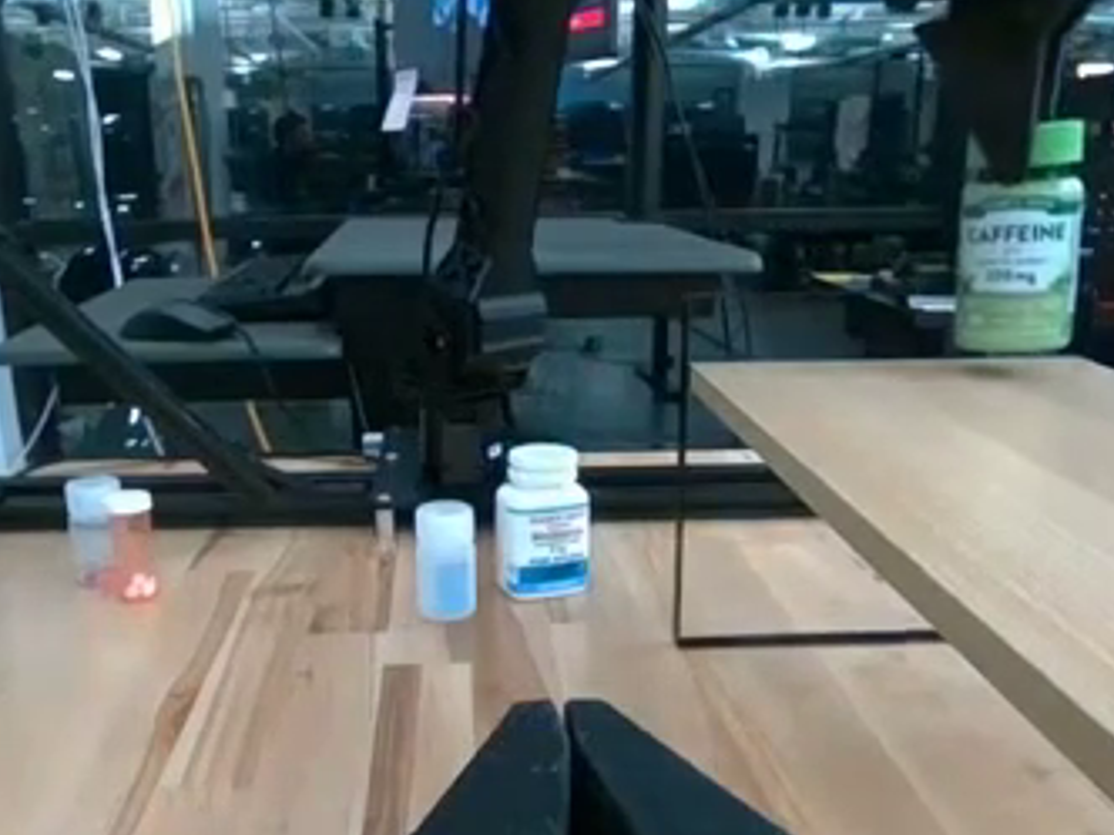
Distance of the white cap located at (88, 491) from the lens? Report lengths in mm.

634 mm

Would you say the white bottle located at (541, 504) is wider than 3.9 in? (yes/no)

no

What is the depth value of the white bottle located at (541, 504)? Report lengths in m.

0.604 m

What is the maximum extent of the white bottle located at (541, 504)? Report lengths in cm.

8.6 cm

